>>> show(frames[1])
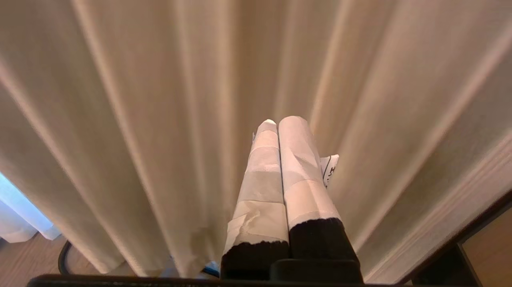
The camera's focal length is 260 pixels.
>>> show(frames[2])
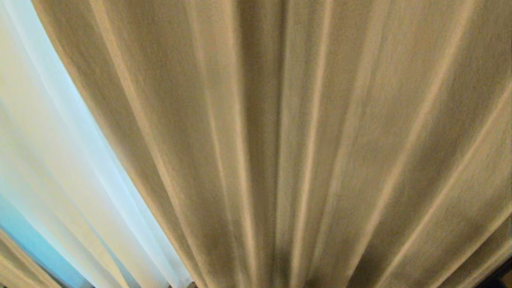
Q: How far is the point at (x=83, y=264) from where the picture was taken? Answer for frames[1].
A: 99.0 cm
